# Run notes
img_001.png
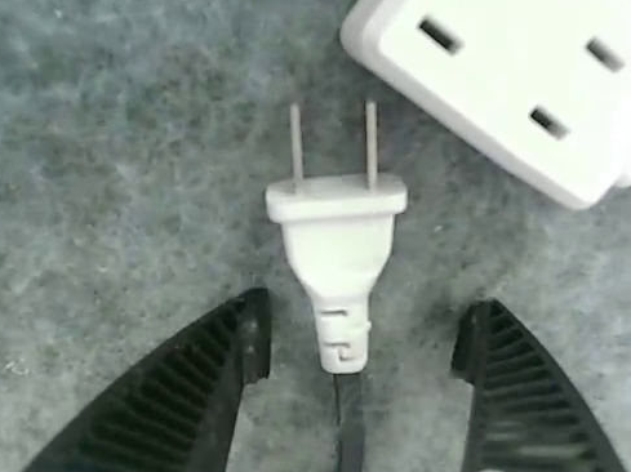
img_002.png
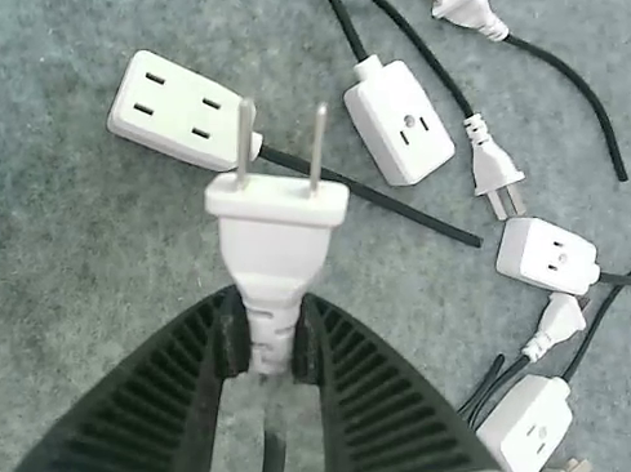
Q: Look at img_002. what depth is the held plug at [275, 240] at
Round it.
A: Its depth is about 11 cm.
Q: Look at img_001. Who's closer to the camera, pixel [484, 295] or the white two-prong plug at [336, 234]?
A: It's the white two-prong plug at [336, 234].
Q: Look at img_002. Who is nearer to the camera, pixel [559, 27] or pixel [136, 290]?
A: Pixel [136, 290], I think.
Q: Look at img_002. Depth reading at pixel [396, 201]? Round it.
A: It's 27 cm away.
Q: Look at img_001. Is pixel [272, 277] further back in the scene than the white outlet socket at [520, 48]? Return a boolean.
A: True
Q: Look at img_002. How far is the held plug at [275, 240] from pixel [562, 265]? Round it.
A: approx 23 cm
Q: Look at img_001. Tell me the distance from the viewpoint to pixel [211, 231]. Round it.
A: Pixel [211, 231] sits about 11 cm away.
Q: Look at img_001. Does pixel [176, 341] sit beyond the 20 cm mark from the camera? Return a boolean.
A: False
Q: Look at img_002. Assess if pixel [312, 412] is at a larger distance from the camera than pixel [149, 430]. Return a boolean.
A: True
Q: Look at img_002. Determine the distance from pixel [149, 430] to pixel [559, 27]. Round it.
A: It's about 31 cm.
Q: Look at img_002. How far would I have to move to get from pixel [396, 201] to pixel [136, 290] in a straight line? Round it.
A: That's roughly 12 cm.
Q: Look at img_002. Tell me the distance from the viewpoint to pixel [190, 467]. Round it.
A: Depth: 9 cm.
